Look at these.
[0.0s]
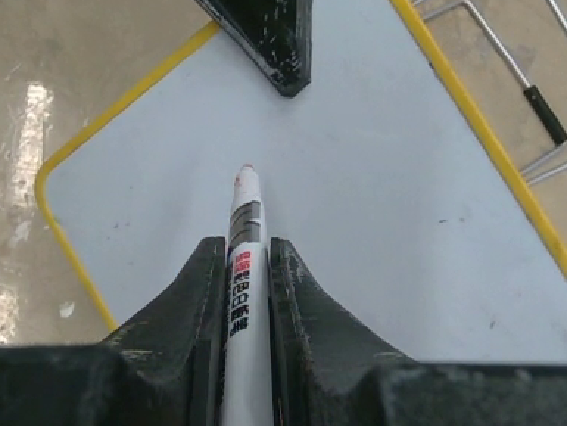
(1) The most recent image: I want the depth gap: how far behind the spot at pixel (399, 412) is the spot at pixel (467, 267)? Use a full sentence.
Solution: The spot at pixel (467, 267) sits deeper in the scene than the spot at pixel (399, 412), by 19.0 centimetres.
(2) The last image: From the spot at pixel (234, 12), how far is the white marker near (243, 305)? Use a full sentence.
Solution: The distance from the spot at pixel (234, 12) to the white marker near (243, 305) is 14.7 centimetres.
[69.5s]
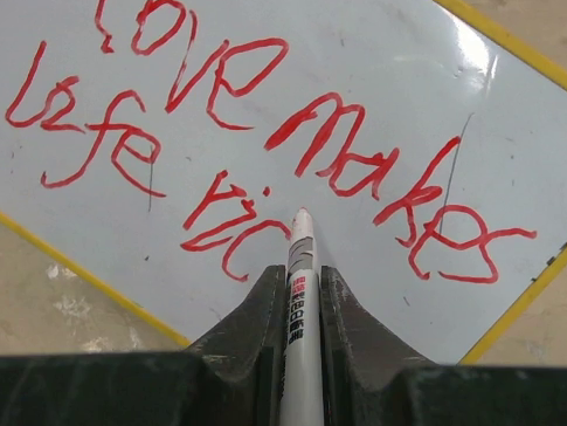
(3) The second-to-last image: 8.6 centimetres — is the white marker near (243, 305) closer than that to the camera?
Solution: no
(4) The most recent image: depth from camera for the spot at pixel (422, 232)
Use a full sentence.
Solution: The distance between the camera and the spot at pixel (422, 232) comes out to 18.9 centimetres.
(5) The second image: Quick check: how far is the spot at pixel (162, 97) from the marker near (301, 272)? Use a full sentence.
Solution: Taking depth into account, the spot at pixel (162, 97) and the marker near (301, 272) are 11.1 centimetres apart.
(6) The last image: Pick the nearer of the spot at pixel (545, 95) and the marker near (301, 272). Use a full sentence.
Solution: Measured from the camera, the closer of the spot at pixel (545, 95) and the marker near (301, 272) is the marker near (301, 272).
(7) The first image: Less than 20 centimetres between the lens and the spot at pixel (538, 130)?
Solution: no
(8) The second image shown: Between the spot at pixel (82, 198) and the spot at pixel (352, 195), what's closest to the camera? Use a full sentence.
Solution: Of the two, the spot at pixel (82, 198) and the spot at pixel (352, 195), the one nearest the camera is the spot at pixel (352, 195).
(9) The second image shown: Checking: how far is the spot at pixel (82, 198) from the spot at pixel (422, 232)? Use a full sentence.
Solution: A straight line from the spot at pixel (82, 198) to the spot at pixel (422, 232) would be 15.9 centimetres long.
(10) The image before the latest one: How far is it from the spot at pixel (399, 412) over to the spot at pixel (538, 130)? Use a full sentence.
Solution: The vector from the spot at pixel (399, 412) to the spot at pixel (538, 130) has a length of 49.6 centimetres.
